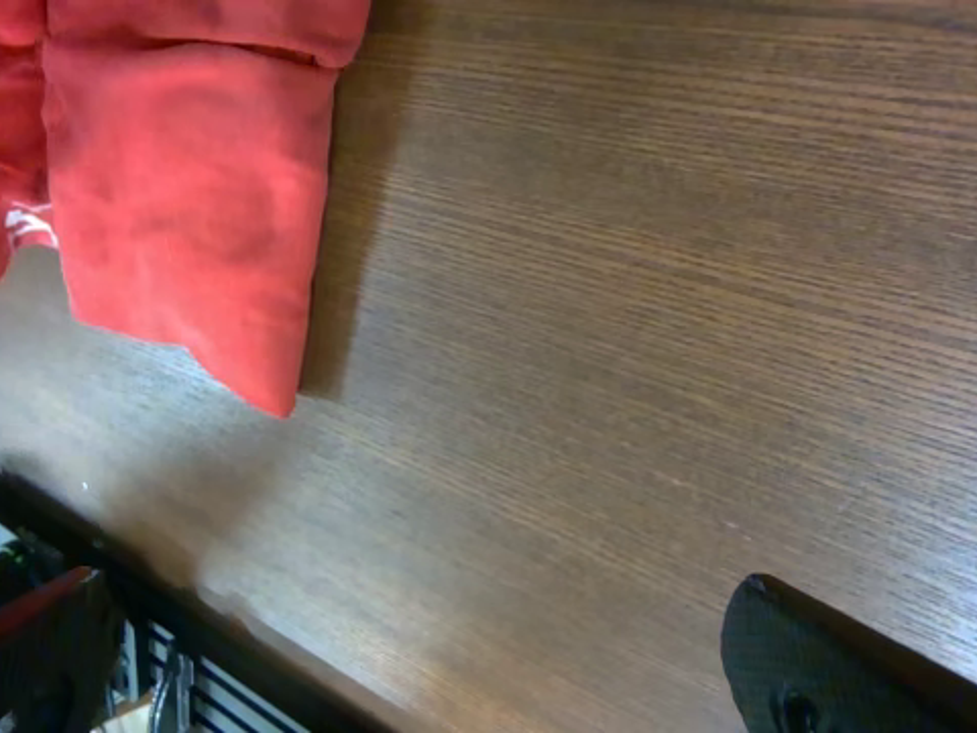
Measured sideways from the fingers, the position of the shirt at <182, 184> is 0.09 m to the left.
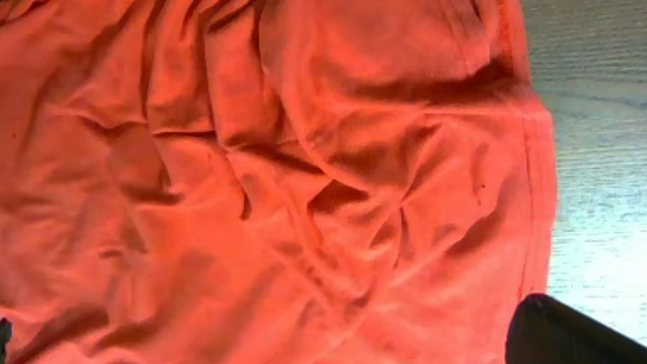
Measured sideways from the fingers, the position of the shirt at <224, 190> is 0.02 m to the left.
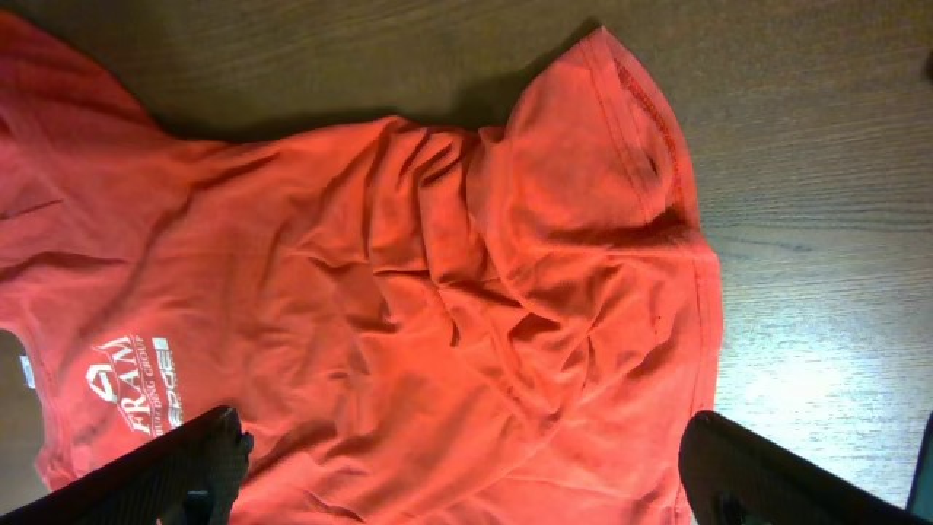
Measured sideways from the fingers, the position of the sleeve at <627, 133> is 0.09 m to the right.
